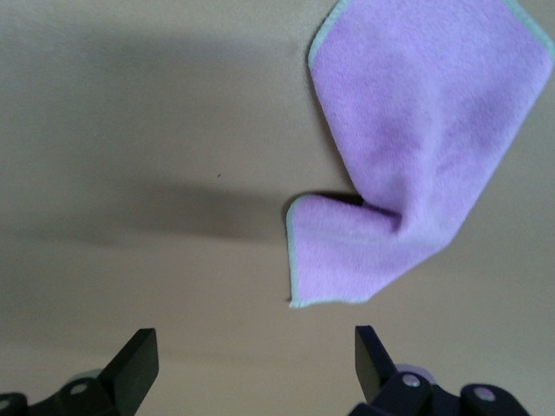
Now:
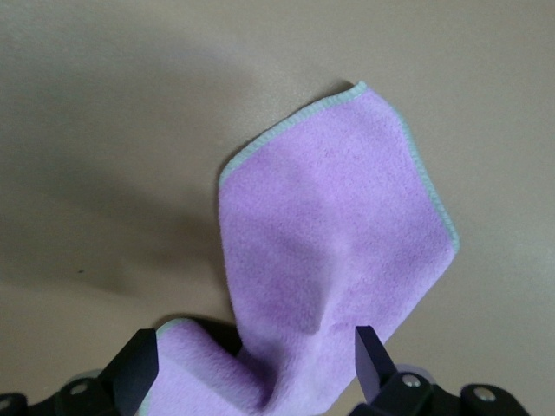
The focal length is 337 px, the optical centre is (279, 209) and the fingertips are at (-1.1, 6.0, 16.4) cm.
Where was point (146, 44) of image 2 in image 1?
out of view
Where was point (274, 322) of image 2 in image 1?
[389, 161]
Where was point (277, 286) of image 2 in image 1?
[383, 132]
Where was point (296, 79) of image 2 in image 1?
out of view
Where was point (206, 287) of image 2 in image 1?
[320, 164]
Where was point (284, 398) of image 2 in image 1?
[414, 215]
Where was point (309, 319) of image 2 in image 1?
[420, 149]
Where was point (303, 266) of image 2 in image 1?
[404, 108]
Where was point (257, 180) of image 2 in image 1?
[342, 48]
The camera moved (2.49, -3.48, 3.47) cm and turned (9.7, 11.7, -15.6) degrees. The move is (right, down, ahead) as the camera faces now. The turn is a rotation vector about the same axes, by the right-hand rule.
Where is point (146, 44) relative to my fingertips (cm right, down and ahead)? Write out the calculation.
Same point in image 1: out of view, so can't triangulate
Depth ≈ 15.3 cm
Right of the camera = (x - centre x) · depth / focal length = (146 - 279) · 15.3 / 337 = -6.0 cm
Down from the camera = (y - centre y) · depth / focal length = (44 - 209) · 15.3 / 337 = -7.5 cm
From the fingertips = (right, down, depth) - fingertips = (-6.0, -7.5, 15.3) - (-1.1, 6.0, 16.4) = (-4.9, -13.5, -1.1) cm
Between the fingers? no
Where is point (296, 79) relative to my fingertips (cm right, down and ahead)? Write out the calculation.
Same point in image 1: out of view, so can't triangulate
Depth ≈ 16.8 cm
Right of the camera = (x - centre x) · depth / focal length = (296 - 279) · 16.8 / 337 = 0.8 cm
Down from the camera = (y - centre y) · depth / focal length = (79 - 209) · 16.8 / 337 = -6.5 cm
From the fingertips = (right, down, depth) - fingertips = (0.8, -6.5, 16.8) - (-1.1, 6.0, 16.4) = (1.9, -12.5, 0.4) cm
Between the fingers? no
